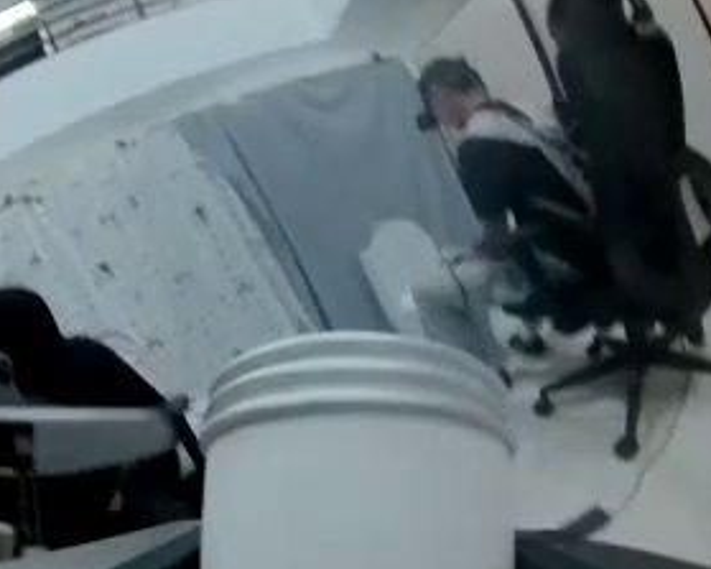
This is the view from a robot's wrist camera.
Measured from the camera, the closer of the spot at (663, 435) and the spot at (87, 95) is the spot at (663, 435).
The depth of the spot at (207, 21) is 2.61 m.
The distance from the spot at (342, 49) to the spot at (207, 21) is 1.10 m.
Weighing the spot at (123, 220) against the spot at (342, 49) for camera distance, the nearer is the spot at (123, 220).
